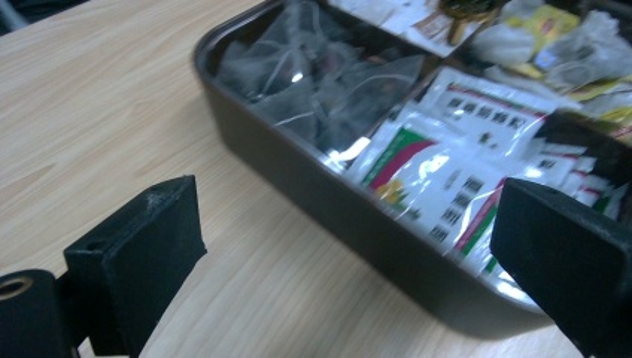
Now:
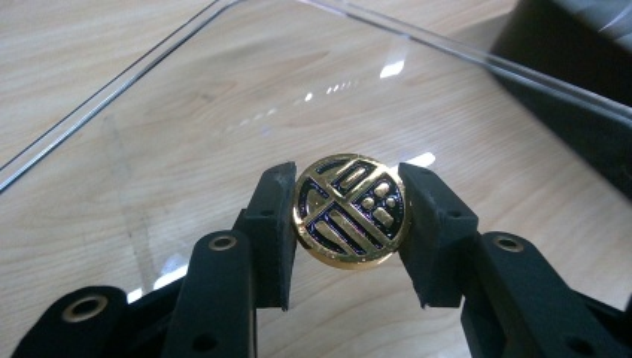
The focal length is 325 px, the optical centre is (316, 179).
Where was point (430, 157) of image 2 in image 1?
hidden
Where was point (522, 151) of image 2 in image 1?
[243, 214]
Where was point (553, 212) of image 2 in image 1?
[267, 271]
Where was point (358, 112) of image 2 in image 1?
[79, 225]
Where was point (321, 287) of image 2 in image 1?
out of view
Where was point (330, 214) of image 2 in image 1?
out of view
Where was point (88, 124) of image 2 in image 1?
out of view
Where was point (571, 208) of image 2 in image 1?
[284, 260]
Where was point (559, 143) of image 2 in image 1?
[279, 194]
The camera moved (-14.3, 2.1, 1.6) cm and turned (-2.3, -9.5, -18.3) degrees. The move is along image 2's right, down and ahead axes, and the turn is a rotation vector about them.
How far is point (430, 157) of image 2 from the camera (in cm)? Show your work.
Match in image 1: hidden, so can't triangulate
Estimated depth ≈ 19.4 cm
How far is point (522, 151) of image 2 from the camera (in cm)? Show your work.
Match in image 1: (243, 214)
Lens distortion: small
Without the rotation = (243, 214) rotated by (2.3, 9.5, 18.3) degrees = (292, 185)
Parallax in x = 292 - 522 = -230 px
Pixels from centre = 292 - 316 = -24 px
Depth = (focal length × move right - pixels from centre × move ahead) / parallax = (325 × (-14.3) - (-24) × 1.6) / (-230) = (-4647.5 - (-38.4)) / (-230) = -4609.1 / (-230) = 20.0 cm
